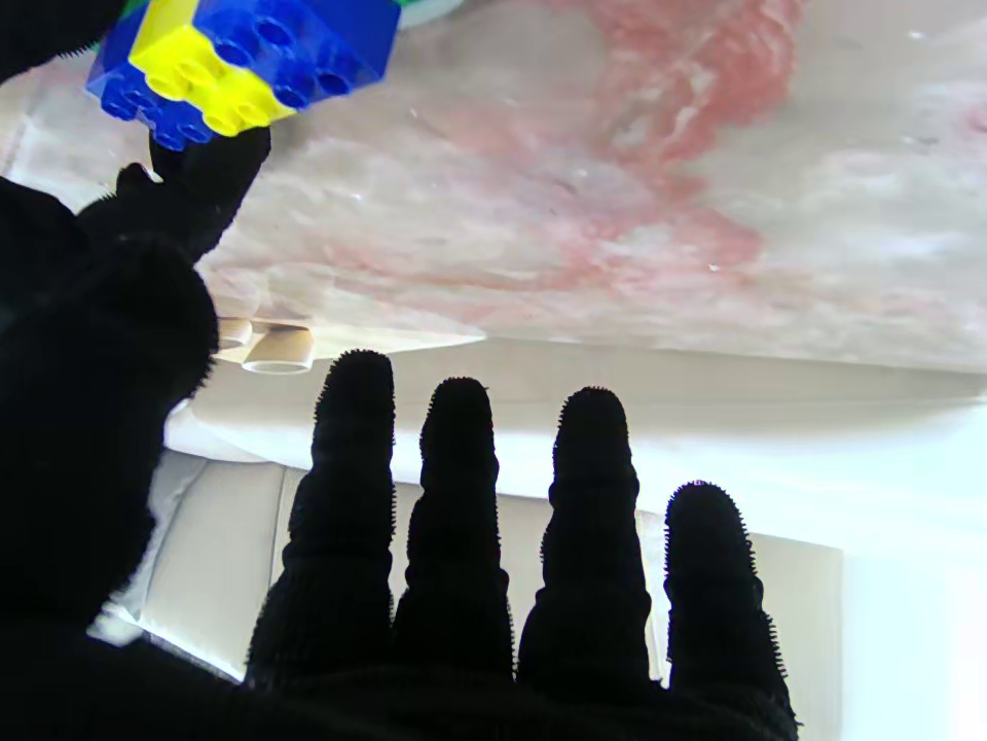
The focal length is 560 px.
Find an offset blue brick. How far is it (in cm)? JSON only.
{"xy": [312, 44], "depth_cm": 12.4}
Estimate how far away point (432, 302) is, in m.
0.45
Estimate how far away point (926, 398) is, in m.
0.34
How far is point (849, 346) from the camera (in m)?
0.34
